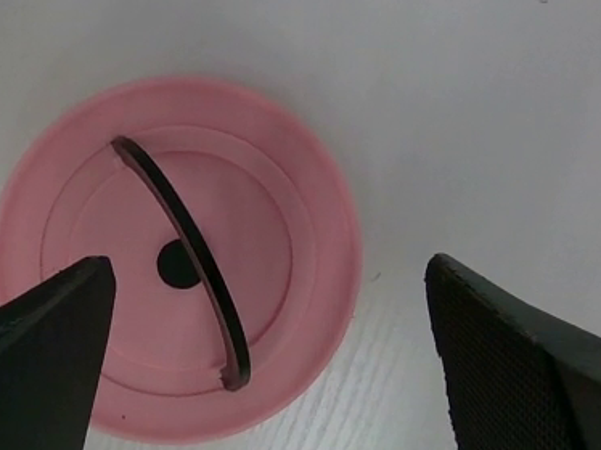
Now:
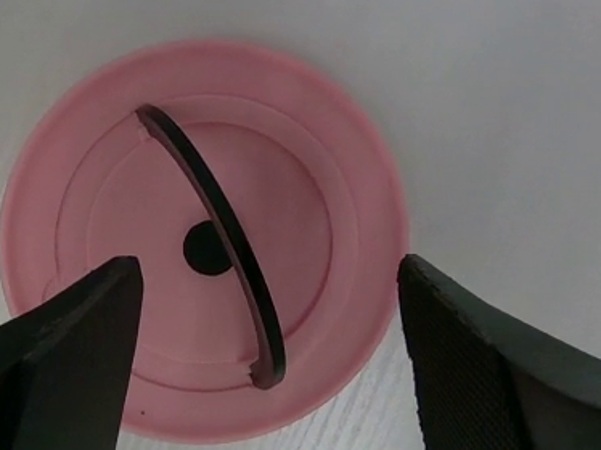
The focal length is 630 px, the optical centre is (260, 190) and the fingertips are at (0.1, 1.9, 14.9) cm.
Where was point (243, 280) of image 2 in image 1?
[210, 292]
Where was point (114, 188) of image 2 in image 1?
[93, 212]
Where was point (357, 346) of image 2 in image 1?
[317, 351]
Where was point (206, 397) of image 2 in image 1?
[181, 401]
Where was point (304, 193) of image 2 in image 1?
[267, 216]
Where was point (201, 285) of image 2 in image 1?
[173, 298]
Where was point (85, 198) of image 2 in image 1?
[67, 222]
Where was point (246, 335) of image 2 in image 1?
[215, 342]
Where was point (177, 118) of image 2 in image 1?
[148, 147]
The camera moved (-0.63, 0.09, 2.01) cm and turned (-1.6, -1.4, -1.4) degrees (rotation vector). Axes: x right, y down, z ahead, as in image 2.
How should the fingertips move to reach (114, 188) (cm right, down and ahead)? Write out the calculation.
In image 1: (93, 212)
Lens distortion: small
Without the rotation = (93, 212) rotated by (1.6, 1.4, 1.4) degrees = (109, 190)
Shift in x = 109 - 114 = -5 px, too small to triangulate
Estimated depth: about 18.0 cm
Right of the camera = (x - centre x) * depth / focal length = (114 - 260) * 18.0 / 630 = -4.2 cm
Down from the camera = (y - centre y) * depth / focal length = (188 - 190) * 18.0 / 630 = -0.1 cm
Offset = (right, down, depth) - fingertips = (-4.2, -0.1, 18.0) - (0.1, 1.9, 14.9) = (-4.3, -2.0, 3.1) cm
If I closed now, would that point be between the fingertips? no
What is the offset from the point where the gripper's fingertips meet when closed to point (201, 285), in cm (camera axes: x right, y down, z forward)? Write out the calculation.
In image 1: (173, 298)
Lens distortion: small
Without the rotation = (173, 298) rotated by (1.6, 1.4, 1.4) degrees = (187, 278)
Shift in x = 187 - 201 = -14 px
Pixels from centre = 187 - 260 = -73 px
Depth = (focal length * move right - pixels from centre * move ahead) / shift = (630 * (-0.63) - (-73) * 2.01) / (-14) = (-396.9 - (-146.73)) / (-14) = -250.17 / (-14) = 17.9 cm
Right of the camera = (x - centre x) * depth / focal length = (201 - 260) * 17.9 / 630 = -1.7 cm
Down from the camera = (y - centre y) * depth / focal length = (285 - 190) * 17.9 / 630 = 2.7 cm
Offset = (right, down, depth) - fingertips = (-1.7, 2.7, 17.9) - (0.1, 1.9, 14.9) = (-1.8, 0.8, 3.0) cm
If I closed now, would that point be between the fingertips? no
